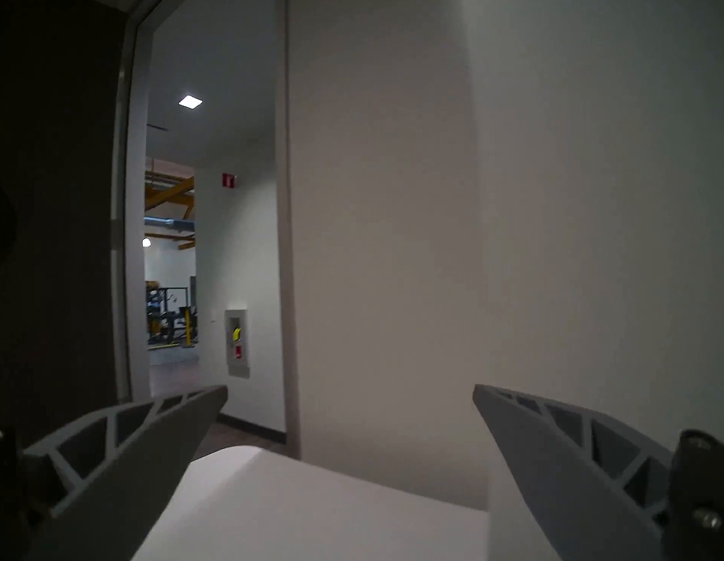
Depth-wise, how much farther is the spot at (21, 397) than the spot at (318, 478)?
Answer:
41cm
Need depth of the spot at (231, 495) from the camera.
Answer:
45cm
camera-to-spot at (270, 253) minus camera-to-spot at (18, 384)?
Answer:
209cm
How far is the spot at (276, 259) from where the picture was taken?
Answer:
296cm
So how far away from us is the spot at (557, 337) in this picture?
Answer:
18cm
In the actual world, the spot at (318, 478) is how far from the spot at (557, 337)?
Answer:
44cm
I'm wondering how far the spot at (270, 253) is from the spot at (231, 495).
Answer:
266cm
